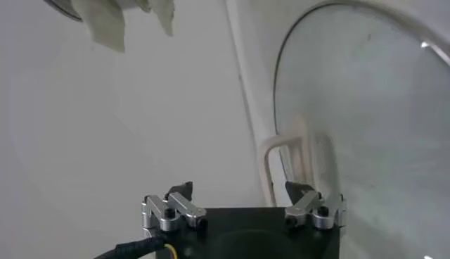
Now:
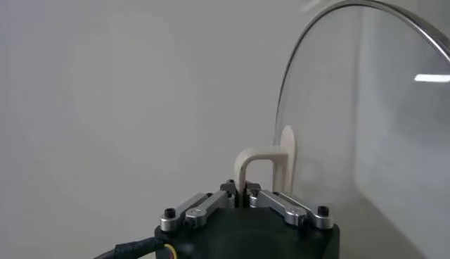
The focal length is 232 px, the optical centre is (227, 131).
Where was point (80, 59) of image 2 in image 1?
out of view
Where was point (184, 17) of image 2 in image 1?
[57, 64]
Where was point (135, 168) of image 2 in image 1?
[26, 243]
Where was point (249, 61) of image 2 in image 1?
[139, 99]
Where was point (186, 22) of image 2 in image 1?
[61, 68]
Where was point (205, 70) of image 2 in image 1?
[92, 115]
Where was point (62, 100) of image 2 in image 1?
out of view
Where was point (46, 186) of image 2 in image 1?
out of view
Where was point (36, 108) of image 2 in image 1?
out of view
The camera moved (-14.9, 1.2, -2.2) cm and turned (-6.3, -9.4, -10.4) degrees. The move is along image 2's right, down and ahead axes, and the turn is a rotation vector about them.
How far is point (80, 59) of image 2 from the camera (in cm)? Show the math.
In image 1: out of view, so can't triangulate
Depth ~ 58.9 cm
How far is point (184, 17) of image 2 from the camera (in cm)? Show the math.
In image 1: (57, 64)
Lens distortion: small
Without the rotation = (57, 64) rotated by (6.3, 9.4, 10.4) degrees = (119, 18)
Parallax in x = 119 - 184 = -65 px
Pixels from centre = 119 - 227 = -108 px
Depth = (focal length * move right - pixels from centre * move ahead) / parallax = (232 * (-14.9) - (-108) * (-2.2)) / (-65) = (-3456.8 - 237.6) / (-65) = -3694.4 / (-65) = 56.8 cm
